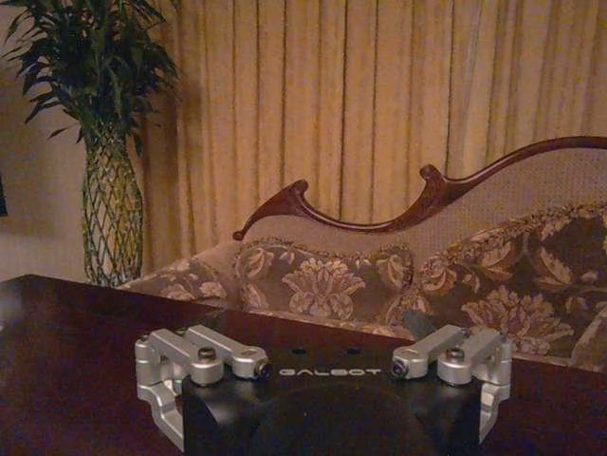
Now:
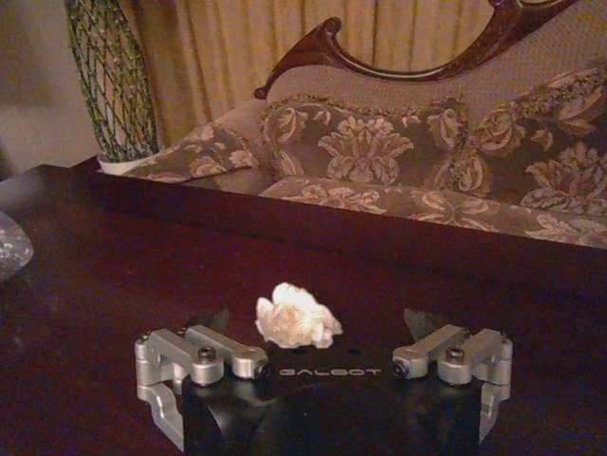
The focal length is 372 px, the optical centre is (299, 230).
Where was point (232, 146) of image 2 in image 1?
[204, 278]
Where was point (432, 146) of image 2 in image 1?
[381, 286]
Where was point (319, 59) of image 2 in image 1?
[289, 210]
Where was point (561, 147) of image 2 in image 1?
[488, 290]
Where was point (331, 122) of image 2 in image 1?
[294, 261]
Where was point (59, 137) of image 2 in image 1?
[50, 264]
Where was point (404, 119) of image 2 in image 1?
[357, 261]
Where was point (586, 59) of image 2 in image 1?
[497, 220]
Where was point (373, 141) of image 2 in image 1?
[330, 279]
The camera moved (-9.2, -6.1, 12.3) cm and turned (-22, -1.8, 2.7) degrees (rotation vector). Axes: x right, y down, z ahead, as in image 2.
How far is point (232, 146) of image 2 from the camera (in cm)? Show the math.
Same point in image 1: (204, 278)
Lens distortion: small
With the camera's turn undone = (204, 278) rotated by (22, 1.8, -2.7) degrees = (213, 137)
Disparity in x = 213 - 232 = -19 px
Pixels from centre = 213 - 299 = -86 px
Depth = (focal length · move right - pixels from centre · move ahead) / disparity = (372 · (-9.2) - (-86) · 12.3) / (-19) = (-3422.4 - (-1057.8)) / (-19) = -2364.6 / (-19) = 124.5 cm
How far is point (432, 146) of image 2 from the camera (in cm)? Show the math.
Same point in image 1: (381, 286)
Lens distortion: small
With the camera's turn undone = (381, 286) rotated by (22, 1.8, -2.7) degrees = (394, 137)
Disparity in x = 394 - 432 = -38 px
Pixels from centre = 394 - 299 = 95 px
Depth = (focal length · move right - pixels from centre · move ahead) / disparity = (372 · (-9.2) - 95 · 12.3) / (-38) = (-3422.4 - 1168.5) / (-38) = -4590.9 / (-38) = 120.8 cm
